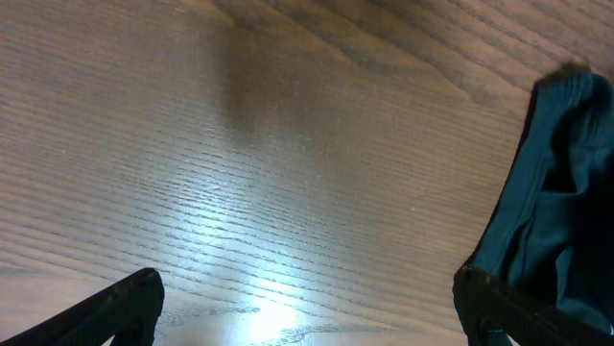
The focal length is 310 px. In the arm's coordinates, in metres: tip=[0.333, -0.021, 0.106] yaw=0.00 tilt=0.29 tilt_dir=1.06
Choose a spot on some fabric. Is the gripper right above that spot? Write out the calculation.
Fabric: at (547, 244)
Where the gripper would land: (282, 189)
Error right in the picture: about 0.211 m
Error up in the picture: about -0.050 m
Picture right, in the arm's axes = (cos(yaw), sin(yaw)) = (cos(0.00), sin(0.00)) = (1.000, 0.000)
Picture up, in the arm's axes = (-sin(yaw), cos(yaw)) = (0.000, 1.000)
Move = error right * picture right + error up * picture up = 0.211 * (1.000, 0.000) + (-0.050) * (0.000, 1.000) = (0.211, -0.050) m
Goal = tip + move = (0.333, -0.021) + (0.211, -0.050) = (0.544, -0.071) m
Length of the move = sqrt(0.211^2 + (-0.050)^2) = 0.217 m
Lined up (within 0.02 m)? 0.217 >= 0.02, so no
